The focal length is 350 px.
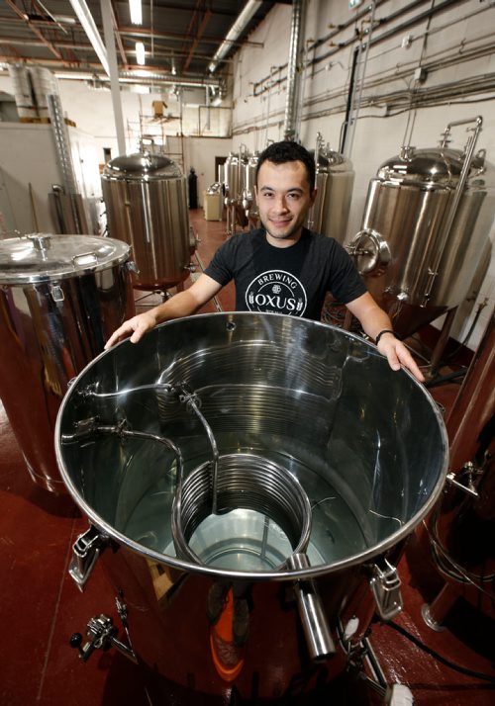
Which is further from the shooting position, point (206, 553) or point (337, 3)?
point (337, 3)

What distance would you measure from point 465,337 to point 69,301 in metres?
2.55

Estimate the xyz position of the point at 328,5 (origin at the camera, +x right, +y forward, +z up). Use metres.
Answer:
(0.92, 3.97, 3.97)

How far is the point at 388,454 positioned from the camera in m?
0.93

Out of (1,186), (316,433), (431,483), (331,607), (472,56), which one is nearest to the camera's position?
(331,607)

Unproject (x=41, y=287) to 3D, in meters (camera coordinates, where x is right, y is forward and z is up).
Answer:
(-0.57, 0.97, 0.18)

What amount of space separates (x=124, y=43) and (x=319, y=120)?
19.8ft

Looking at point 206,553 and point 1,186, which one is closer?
point 206,553

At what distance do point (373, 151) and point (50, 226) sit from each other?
9.71ft

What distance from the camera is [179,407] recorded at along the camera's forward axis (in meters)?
1.11

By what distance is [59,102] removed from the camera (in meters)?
2.63

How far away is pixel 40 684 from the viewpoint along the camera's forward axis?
0.95 meters

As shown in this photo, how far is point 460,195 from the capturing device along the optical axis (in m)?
1.82

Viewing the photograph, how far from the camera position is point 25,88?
257cm

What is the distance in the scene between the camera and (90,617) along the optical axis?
3.56 feet

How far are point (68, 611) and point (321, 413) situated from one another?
1017mm

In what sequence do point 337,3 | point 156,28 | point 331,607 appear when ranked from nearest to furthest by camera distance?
point 331,607
point 337,3
point 156,28

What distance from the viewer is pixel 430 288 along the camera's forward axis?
6.82 ft

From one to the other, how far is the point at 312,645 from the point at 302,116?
5939mm

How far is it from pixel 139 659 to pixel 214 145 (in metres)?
10.2

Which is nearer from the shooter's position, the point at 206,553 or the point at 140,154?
the point at 206,553

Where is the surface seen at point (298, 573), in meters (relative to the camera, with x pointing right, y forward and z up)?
(0.06, 0.39, -0.25)

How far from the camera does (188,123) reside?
10594 mm
